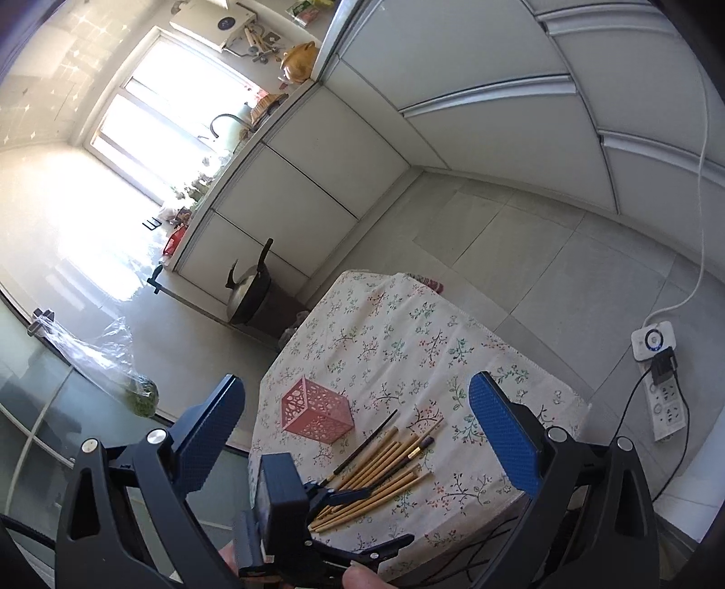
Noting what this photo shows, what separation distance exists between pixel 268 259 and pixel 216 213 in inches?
14.54

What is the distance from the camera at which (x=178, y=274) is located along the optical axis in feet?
4.177

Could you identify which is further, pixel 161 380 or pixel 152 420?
pixel 161 380

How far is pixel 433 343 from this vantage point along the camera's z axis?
0.414 metres

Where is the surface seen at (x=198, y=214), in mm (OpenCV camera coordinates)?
(-783, -417, 1169)

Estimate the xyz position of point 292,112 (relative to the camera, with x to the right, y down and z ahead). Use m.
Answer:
(-0.309, -0.875, 1.068)

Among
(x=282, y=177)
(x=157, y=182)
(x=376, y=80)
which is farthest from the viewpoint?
(x=157, y=182)

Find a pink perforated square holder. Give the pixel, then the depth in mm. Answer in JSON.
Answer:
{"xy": [317, 415], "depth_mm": 405}

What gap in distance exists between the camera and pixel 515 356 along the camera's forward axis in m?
0.315

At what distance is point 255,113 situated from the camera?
3.916ft

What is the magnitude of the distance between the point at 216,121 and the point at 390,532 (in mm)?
1879

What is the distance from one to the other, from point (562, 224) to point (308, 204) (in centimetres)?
110.5

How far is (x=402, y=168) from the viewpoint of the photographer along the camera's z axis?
4.403 feet

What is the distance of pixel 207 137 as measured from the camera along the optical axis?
1489 mm

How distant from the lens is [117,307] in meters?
0.777

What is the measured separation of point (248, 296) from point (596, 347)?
1.194 metres

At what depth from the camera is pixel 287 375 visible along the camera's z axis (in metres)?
0.699

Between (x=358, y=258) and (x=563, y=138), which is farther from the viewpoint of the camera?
(x=358, y=258)
